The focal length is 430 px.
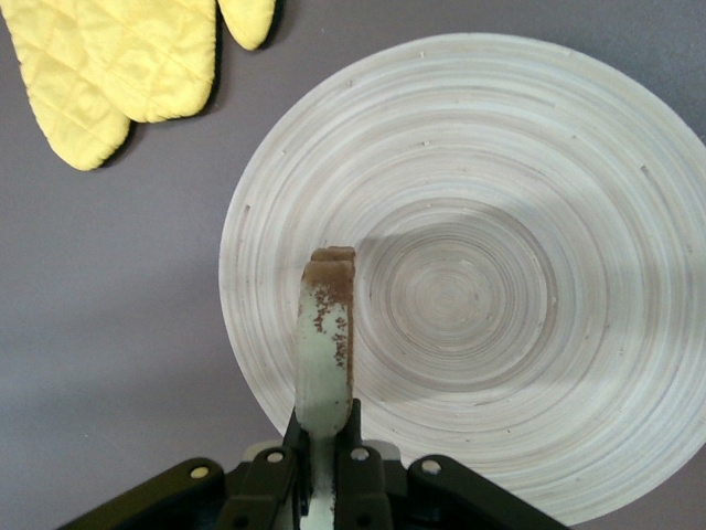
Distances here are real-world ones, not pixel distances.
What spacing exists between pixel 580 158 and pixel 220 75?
0.250 meters

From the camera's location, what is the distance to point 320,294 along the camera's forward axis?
12.3 centimetres

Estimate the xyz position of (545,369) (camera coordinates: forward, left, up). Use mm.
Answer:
(263, -118, -63)

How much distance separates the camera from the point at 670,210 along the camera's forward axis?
0.695 ft

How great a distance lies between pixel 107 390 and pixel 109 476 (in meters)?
0.103

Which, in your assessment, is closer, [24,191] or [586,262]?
[586,262]

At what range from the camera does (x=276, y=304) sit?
0.994 ft

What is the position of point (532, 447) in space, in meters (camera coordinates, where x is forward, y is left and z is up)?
(0.269, -0.112, -0.115)

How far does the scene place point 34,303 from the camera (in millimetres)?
431

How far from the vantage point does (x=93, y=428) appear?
0.442 m

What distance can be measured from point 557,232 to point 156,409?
381mm

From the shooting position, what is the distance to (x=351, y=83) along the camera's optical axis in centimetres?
24.0

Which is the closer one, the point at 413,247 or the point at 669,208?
the point at 669,208

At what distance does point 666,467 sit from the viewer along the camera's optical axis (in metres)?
0.230

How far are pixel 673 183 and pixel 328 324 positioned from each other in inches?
7.58

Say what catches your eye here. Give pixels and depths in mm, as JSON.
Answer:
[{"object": "toast", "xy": [328, 332], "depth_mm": 121}, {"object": "mitts", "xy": [111, 66], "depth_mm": 315}, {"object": "plate", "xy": [496, 221], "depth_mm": 255}]

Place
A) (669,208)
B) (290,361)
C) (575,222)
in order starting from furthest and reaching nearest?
1. (290,361)
2. (575,222)
3. (669,208)

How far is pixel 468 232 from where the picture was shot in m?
0.263
